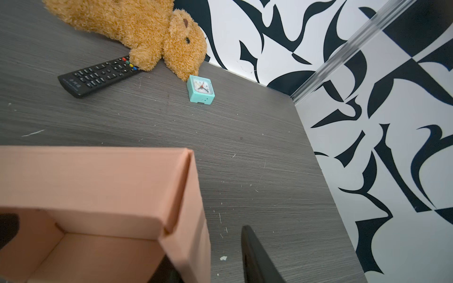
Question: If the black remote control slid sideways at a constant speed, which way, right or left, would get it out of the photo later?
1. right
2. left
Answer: 1. right

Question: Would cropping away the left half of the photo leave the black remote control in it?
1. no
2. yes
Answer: 1. no

